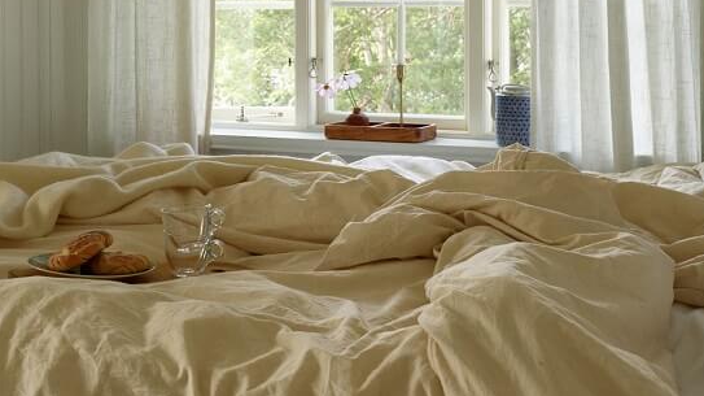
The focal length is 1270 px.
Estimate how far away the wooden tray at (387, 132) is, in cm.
412.9
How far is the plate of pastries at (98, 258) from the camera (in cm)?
220.7
